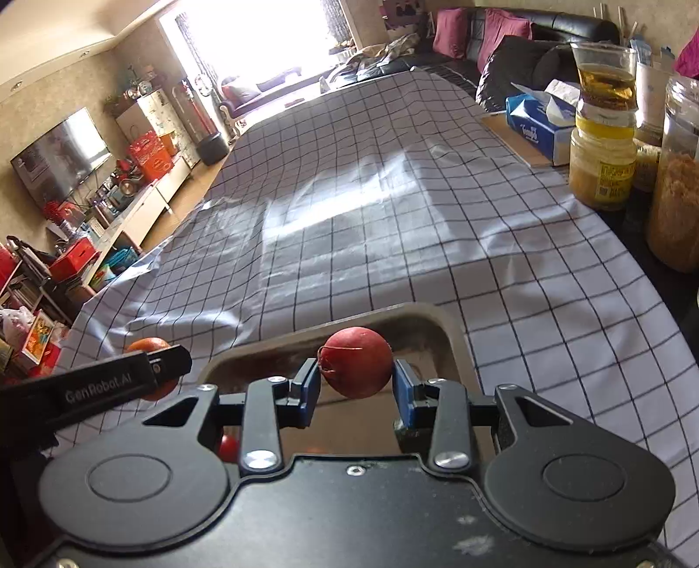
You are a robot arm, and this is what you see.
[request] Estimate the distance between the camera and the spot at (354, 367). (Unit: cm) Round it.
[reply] 13 cm
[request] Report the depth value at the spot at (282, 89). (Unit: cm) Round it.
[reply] 352 cm
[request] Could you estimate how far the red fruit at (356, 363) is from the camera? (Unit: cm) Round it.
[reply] 13 cm
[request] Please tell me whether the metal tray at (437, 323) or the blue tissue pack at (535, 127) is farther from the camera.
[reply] the blue tissue pack
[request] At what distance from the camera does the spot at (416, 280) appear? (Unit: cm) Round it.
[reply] 31 cm
